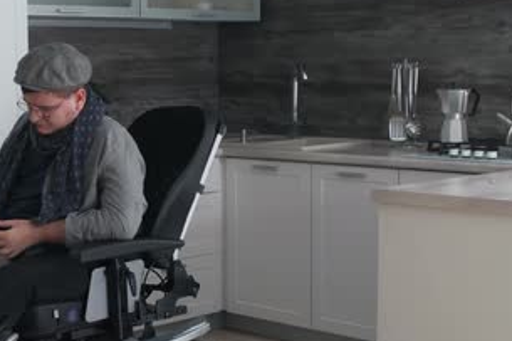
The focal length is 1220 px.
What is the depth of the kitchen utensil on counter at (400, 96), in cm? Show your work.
Endpoints: (405, 60), (400, 141)
Real size ≈ 34.4 cm
Size in pixels = √((405 - 400)² + (141 - 60)²) = 81 px
Depth = focal length · real size / size in pixels = 1220 · 34.4 / 81 = 518.1 cm
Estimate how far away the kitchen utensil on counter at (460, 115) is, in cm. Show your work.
Endpoints: (457, 87), (457, 144)
Real size ≈ 22.3 cm
Size in pixels = 144 - 87 = 57 px
Depth = focal length · real size / size in pixels = 1220 · 22.3 / 57 = 477.3 cm
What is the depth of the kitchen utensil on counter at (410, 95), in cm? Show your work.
Endpoints: (410, 60), (413, 140)
Real size ≈ 33.5 cm
Size in pixels = √((413 - 410)² + (140 - 60)²) = 80 px
Depth = focal length · real size / size in pixels = 1220 · 33.5 / 80 = 510.9 cm
